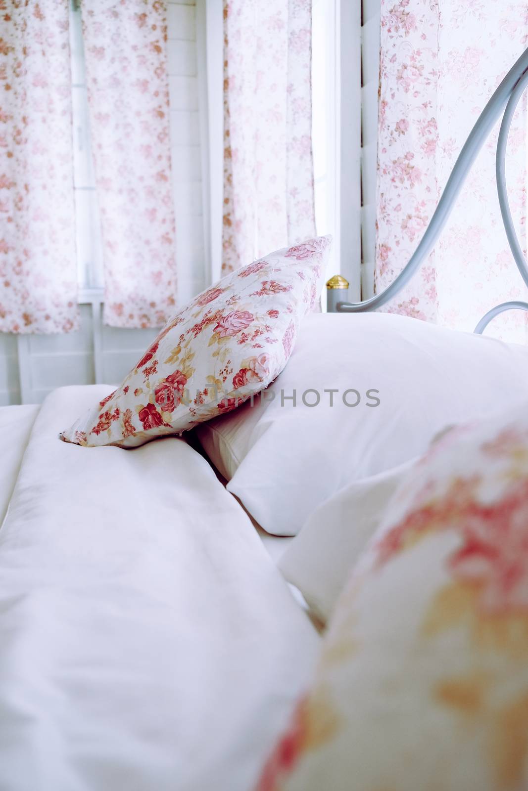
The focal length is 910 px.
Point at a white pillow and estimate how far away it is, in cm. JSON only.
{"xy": [338, 539], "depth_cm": 88.6}
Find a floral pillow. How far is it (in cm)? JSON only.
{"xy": [213, 350], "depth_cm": 125.4}
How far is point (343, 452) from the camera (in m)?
1.15
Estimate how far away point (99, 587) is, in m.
0.91
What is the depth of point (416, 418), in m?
1.16
